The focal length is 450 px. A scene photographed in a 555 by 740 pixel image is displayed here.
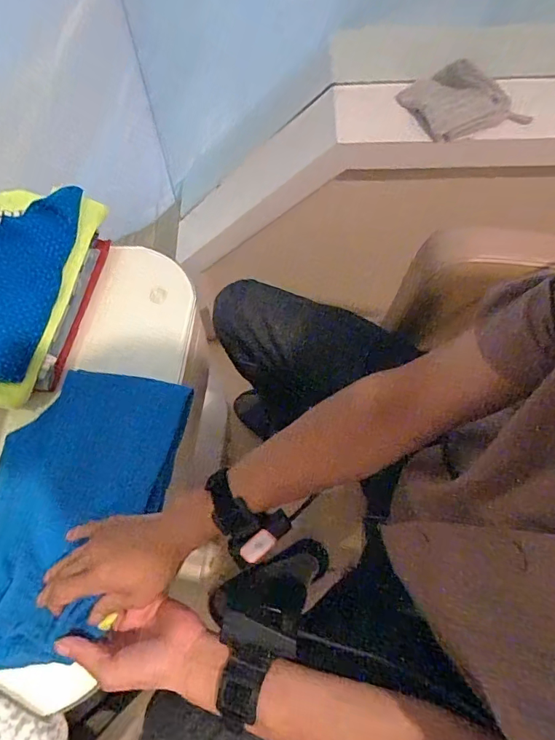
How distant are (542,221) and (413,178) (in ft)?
0.830

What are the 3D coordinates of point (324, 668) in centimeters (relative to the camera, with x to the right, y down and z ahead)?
(4.0, 26.4, 40.5)

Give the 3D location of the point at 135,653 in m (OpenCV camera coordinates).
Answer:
(-0.133, 0.261, 0.409)

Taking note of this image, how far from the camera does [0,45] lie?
26.10 inches

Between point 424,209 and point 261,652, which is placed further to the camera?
point 424,209

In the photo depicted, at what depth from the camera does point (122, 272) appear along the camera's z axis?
0.654m

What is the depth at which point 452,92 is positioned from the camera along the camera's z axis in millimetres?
681

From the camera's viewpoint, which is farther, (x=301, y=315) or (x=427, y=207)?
(x=427, y=207)

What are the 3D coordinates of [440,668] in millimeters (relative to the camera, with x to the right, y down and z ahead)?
(136, 252, 393)

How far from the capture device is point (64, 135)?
2.738 feet

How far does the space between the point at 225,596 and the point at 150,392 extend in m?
0.259

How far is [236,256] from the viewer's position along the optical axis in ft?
3.113

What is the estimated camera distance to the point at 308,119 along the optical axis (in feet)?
2.484

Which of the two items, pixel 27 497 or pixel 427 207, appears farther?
pixel 427 207

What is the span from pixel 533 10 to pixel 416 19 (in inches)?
7.01

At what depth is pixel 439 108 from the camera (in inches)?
26.35

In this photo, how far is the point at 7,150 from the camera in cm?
83.8

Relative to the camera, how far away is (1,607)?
1.528ft

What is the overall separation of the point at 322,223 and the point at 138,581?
68.9 cm

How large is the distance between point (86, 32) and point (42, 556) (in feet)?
2.374

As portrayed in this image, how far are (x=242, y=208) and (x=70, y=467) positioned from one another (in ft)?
2.104

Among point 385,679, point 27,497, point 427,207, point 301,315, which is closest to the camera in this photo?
point 385,679

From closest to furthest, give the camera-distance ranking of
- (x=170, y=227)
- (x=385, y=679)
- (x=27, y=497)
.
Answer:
(x=385, y=679) → (x=27, y=497) → (x=170, y=227)
